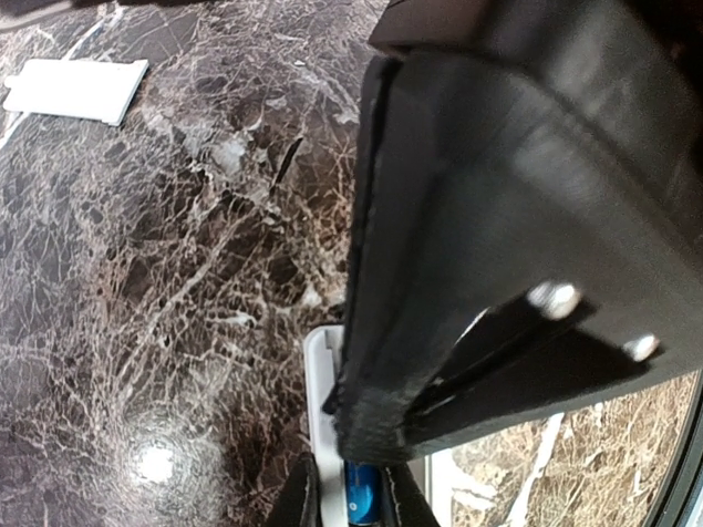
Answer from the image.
So which is further, the cover near x=74, y=90 or the point at x=330, y=494?
Answer:
The cover near x=74, y=90
Which of these two is further from the camera: the point at x=580, y=138, the blue battery near x=361, y=492?
Answer:
The blue battery near x=361, y=492
For the log: distance between the blue battery near x=361, y=492 and the cover near x=74, y=90?
Answer:
Roughly 6 inches
Of the two, the point at x=40, y=455 and the point at x=549, y=443, which is closest to the camera?
Answer:
The point at x=40, y=455
Tell me how far into the scene the point at x=140, y=166 sits, measured from the camera.
Answer:
Roughly 4 inches
Checking: how far is the point at x=20, y=173 from my camera right now?
Answer:
Roughly 4 inches
the depth at the point at x=210, y=216?
Answer:
Roughly 4 inches
